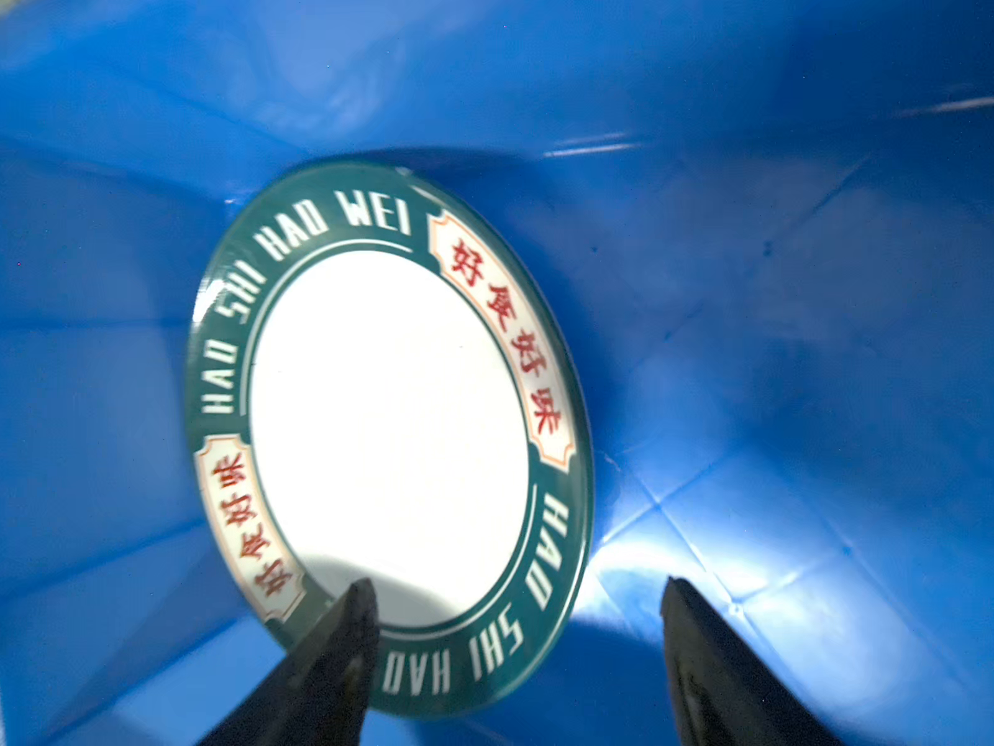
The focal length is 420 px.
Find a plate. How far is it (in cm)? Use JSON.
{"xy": [389, 428], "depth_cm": 16.8}
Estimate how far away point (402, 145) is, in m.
0.14
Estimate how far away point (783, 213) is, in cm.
11.4
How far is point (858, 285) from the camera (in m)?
0.11
